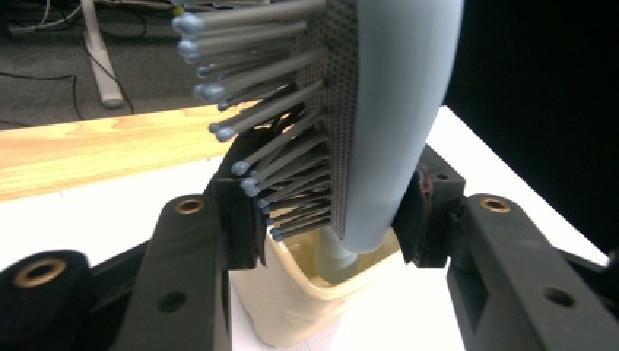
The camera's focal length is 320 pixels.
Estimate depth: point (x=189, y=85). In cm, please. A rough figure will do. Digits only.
140
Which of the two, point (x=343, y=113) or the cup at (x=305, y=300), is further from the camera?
cup at (x=305, y=300)
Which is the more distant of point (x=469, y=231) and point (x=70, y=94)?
point (x=70, y=94)
